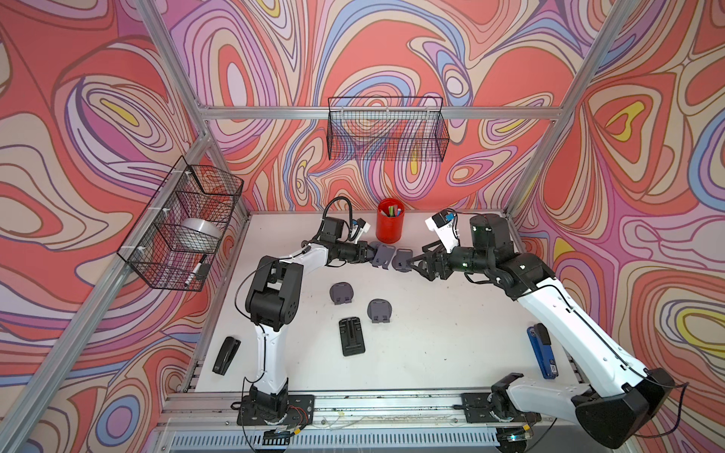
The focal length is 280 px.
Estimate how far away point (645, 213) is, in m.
0.65
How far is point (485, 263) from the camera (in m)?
0.57
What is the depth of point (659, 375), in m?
0.39
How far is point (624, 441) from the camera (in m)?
0.39
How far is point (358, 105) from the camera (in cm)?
92.1
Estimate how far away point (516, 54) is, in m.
0.81
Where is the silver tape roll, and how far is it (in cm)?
(201, 235), 71.0 cm
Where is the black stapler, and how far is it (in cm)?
(221, 366), 79.6 cm
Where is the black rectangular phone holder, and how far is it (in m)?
(350, 328), 0.871 m
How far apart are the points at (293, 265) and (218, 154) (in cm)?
68.2
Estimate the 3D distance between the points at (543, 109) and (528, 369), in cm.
82.8
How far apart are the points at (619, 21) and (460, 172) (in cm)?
56.6
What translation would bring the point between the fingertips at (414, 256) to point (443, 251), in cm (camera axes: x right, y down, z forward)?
5.0, -1.8, -9.0
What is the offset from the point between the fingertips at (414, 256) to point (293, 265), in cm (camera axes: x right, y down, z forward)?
-27.4, 0.9, -12.7
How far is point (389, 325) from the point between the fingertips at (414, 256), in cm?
31.3
